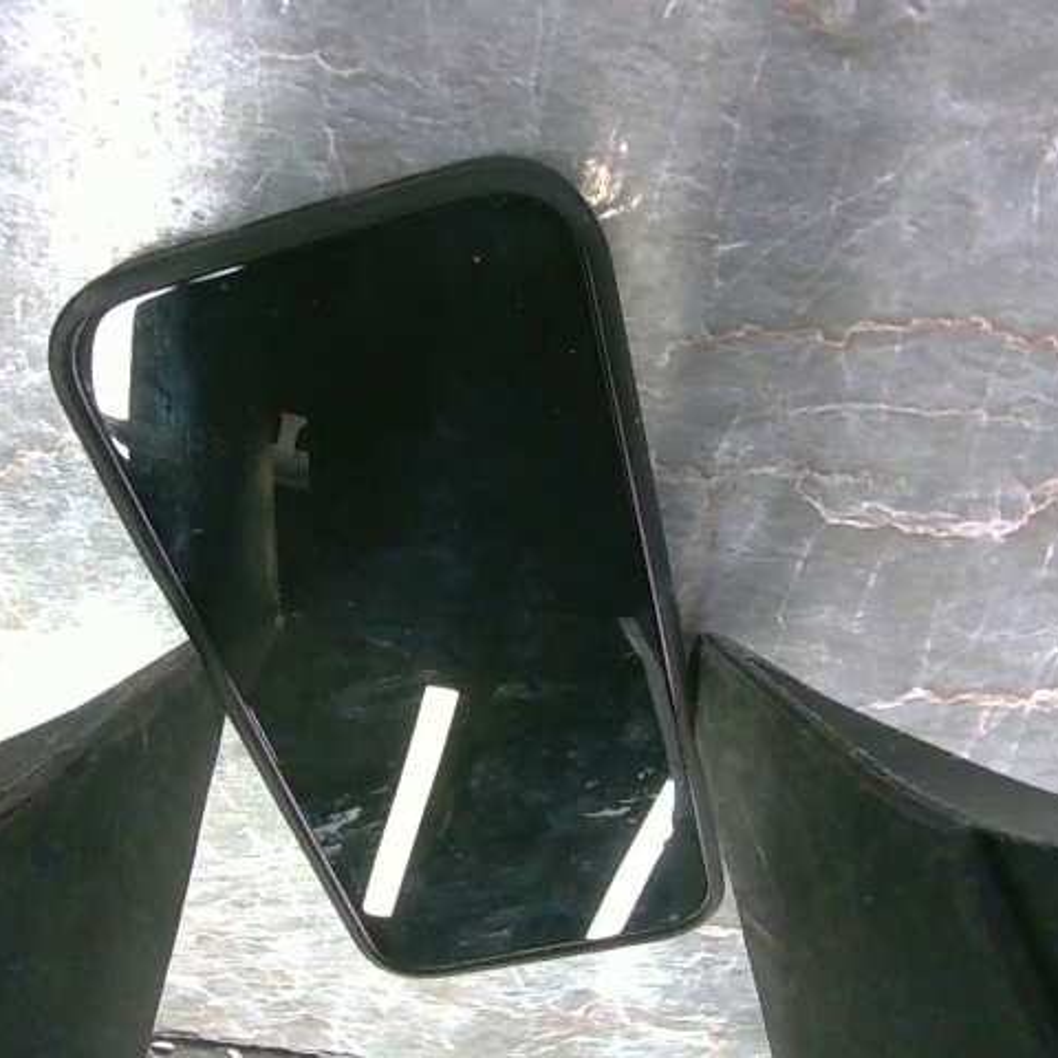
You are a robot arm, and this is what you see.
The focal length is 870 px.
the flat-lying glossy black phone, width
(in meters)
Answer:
0.076m.
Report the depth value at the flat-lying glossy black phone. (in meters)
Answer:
0.131m.
